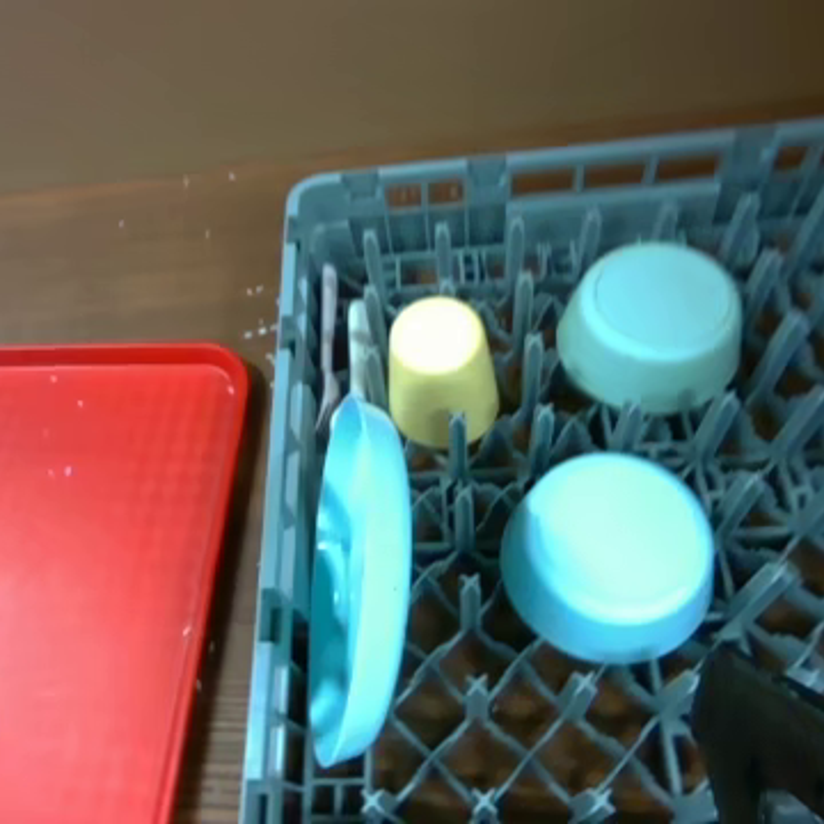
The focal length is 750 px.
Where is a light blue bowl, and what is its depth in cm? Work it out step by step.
Pixel: (609, 536)
Edge pixels: (502, 558), (712, 558)
Span in pixels = 712 − 502 = 210 px
Real span ≈ 10.7 cm
Depth = focal length × real span ÷ span in pixels = 750 × 10.7 ÷ 210 = 38.2 cm
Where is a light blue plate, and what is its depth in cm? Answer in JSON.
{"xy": [371, 545], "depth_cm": 29.9}
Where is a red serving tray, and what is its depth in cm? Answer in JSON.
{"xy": [35, 548], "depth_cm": 54.8}
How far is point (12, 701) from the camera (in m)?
0.489
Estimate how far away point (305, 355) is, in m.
0.521
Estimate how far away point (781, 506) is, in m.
0.459
